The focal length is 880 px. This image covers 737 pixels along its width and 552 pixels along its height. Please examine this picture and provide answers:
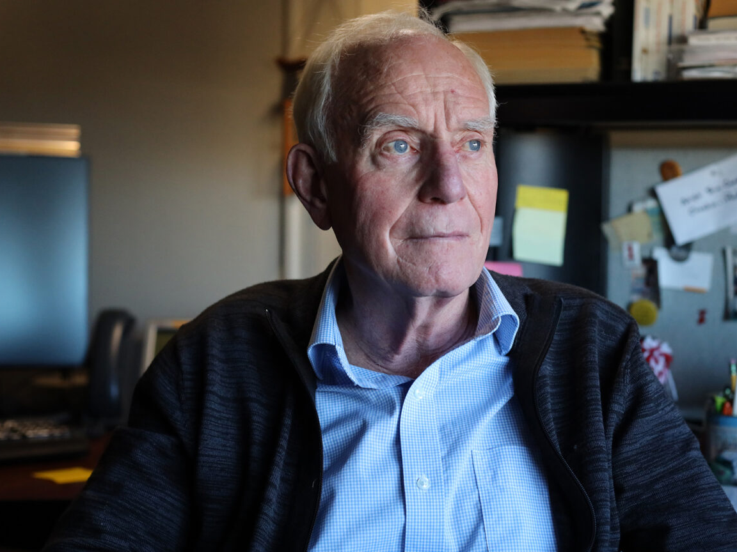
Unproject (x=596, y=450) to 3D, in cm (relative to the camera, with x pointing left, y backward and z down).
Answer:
(-29, -109, 22)

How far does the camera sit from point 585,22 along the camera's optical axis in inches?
60.9

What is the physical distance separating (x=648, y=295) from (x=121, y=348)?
1305 mm

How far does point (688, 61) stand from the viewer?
149 centimetres

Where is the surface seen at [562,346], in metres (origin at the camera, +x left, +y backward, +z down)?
(-0.27, -1.19, 0.10)

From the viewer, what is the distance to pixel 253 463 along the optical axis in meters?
1.16

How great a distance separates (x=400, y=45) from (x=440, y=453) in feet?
1.80

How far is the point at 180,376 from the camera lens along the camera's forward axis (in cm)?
122

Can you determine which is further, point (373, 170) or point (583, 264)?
point (583, 264)

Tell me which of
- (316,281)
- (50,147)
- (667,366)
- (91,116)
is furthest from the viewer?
(91,116)

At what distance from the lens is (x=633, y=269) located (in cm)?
183

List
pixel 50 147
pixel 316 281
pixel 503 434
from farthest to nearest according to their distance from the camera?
pixel 50 147
pixel 316 281
pixel 503 434

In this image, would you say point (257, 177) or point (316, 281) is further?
point (257, 177)

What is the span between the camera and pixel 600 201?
1.83 meters

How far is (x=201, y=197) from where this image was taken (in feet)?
10.0

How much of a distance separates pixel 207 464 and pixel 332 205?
1.28ft

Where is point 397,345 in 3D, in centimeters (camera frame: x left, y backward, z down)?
(-4, -123, 10)

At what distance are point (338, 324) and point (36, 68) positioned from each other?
2.16 m

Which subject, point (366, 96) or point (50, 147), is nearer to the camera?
point (366, 96)

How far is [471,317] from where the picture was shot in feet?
4.18

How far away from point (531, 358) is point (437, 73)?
402 mm

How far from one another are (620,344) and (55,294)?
4.72ft

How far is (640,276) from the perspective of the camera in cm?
182
